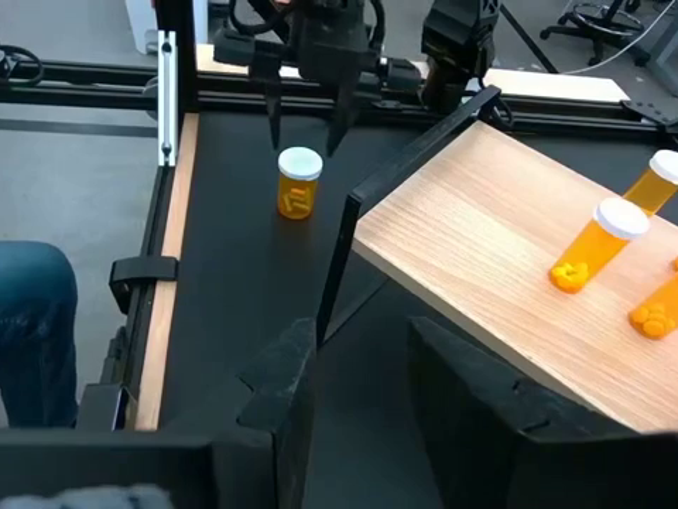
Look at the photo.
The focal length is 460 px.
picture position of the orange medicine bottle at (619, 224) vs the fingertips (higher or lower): higher
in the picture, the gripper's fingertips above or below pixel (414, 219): below
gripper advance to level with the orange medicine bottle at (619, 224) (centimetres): 14.6
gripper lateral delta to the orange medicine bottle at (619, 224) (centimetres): right: 15.7
